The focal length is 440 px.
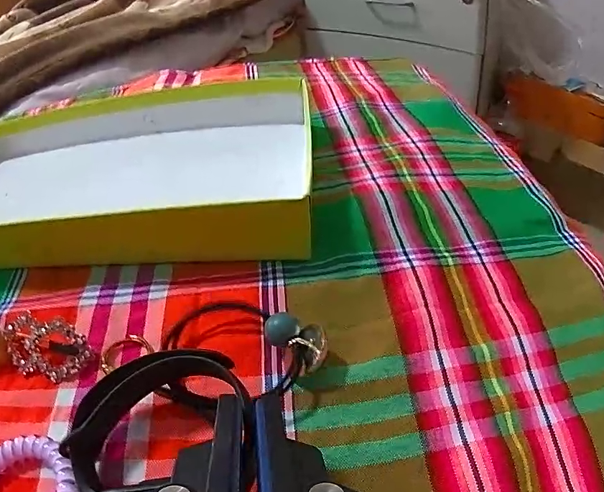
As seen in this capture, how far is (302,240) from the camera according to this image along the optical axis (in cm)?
19.6

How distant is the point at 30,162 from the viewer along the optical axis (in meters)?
0.302

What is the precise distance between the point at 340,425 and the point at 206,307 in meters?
0.076

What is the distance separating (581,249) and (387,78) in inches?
9.45

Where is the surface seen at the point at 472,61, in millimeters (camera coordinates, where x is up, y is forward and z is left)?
(363, 768, -340)

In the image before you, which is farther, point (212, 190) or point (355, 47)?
point (355, 47)

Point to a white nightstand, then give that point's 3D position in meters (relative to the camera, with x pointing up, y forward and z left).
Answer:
[397,8], at (0.470, 0.776, -0.200)

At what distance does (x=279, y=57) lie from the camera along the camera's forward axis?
91.0cm

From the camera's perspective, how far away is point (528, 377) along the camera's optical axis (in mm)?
151

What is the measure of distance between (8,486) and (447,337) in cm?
17.8

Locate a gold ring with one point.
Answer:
(126, 349)

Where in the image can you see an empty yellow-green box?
[130,237]

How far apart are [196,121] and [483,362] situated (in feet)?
0.815

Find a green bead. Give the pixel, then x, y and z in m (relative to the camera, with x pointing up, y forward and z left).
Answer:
(278, 325), at (-0.029, 0.159, 0.008)

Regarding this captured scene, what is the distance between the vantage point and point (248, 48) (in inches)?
33.66

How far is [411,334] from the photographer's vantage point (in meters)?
0.169

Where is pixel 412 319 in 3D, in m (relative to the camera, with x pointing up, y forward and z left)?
(-0.029, 0.175, -0.045)

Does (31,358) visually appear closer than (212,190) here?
Yes

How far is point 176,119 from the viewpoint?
0.307 meters

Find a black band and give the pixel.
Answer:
(130, 388)

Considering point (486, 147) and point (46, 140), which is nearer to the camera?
point (486, 147)

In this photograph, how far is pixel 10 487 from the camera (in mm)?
116
